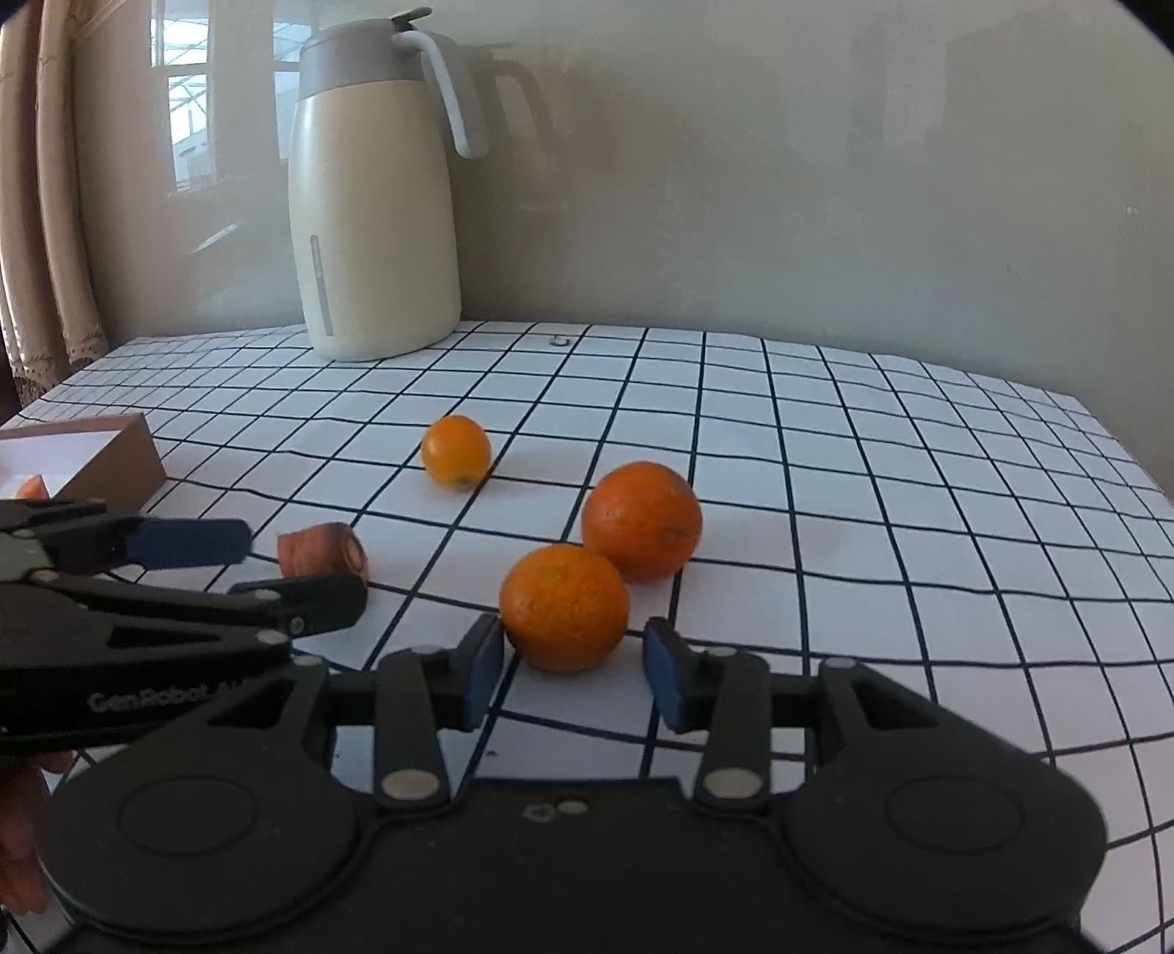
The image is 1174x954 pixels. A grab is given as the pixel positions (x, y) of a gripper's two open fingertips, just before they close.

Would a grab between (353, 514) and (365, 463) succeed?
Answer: No

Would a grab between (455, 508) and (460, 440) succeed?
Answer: Yes

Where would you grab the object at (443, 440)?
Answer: [[410, 473], [508, 467]]

